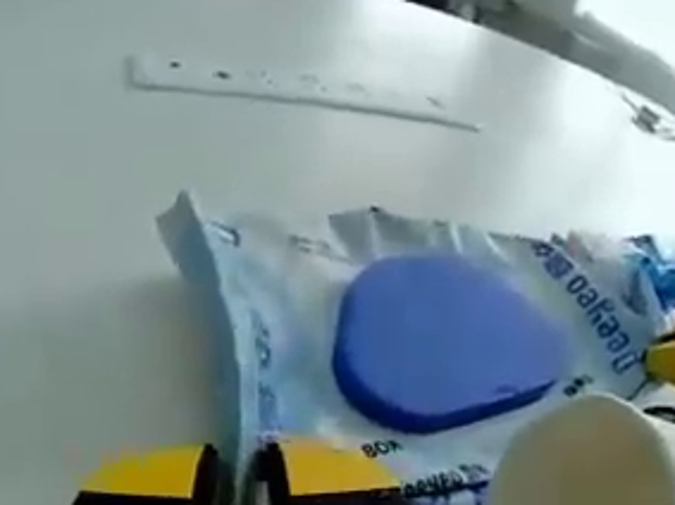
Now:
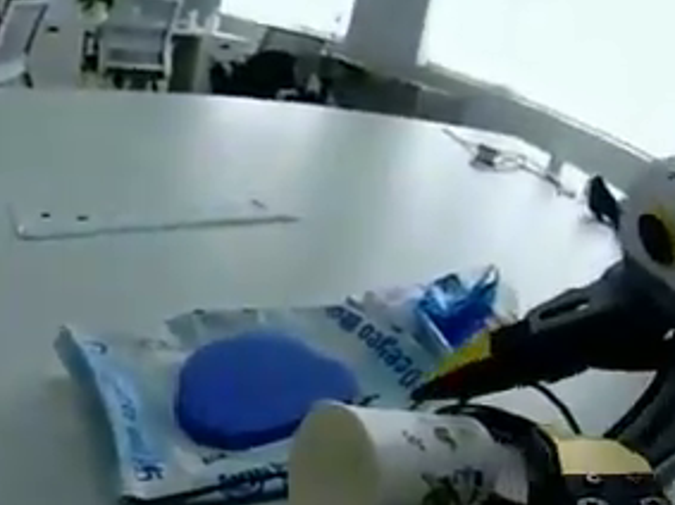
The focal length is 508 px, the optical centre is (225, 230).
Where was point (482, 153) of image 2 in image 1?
[644, 114]
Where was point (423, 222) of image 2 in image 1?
[603, 168]
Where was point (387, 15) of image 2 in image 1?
out of view
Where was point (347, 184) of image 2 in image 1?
[523, 107]
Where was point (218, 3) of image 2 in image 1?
out of view
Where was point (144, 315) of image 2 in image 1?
[294, 203]
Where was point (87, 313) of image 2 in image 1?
[214, 188]
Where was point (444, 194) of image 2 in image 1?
[618, 145]
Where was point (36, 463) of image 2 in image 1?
[93, 411]
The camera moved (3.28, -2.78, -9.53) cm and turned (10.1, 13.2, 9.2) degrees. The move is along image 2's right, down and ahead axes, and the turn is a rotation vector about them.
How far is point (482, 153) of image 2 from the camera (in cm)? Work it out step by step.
In image 1: (644, 114)
Lens distortion: too large to triangulate
Estimated depth ~ 115.8 cm
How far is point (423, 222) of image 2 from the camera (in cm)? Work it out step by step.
In image 1: (603, 168)
Lens distortion: too large to triangulate
Estimated depth ~ 60.8 cm
